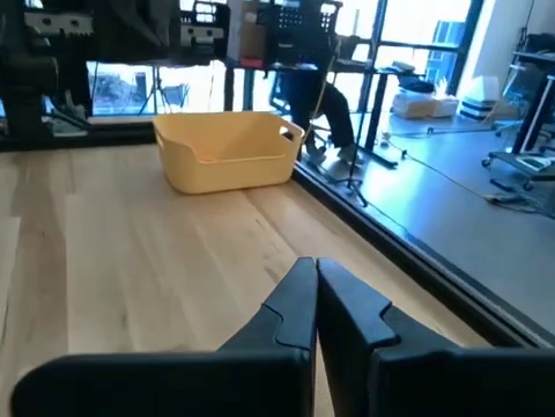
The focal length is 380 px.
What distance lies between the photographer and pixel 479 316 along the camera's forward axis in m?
0.333

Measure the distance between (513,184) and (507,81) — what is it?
242.8cm

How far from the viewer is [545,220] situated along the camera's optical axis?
8.453 ft

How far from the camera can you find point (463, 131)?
4.431 m

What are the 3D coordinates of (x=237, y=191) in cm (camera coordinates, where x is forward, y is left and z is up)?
(54.0, 5.7, 2.4)

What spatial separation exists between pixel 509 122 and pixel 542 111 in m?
1.712

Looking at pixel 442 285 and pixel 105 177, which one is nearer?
pixel 442 285

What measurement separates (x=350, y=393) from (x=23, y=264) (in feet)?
1.250

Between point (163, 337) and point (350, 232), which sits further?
point (350, 232)

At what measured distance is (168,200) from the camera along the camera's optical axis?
495 mm

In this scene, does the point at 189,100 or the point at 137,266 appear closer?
the point at 137,266

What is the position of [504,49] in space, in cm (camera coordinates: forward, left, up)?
(456.8, -282.4, 197.7)

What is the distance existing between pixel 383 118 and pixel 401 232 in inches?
100.67

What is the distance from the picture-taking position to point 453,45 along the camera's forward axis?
15.234 ft

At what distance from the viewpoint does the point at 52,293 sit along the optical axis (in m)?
0.326

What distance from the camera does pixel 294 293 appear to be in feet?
0.260

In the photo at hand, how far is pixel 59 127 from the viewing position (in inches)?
25.08

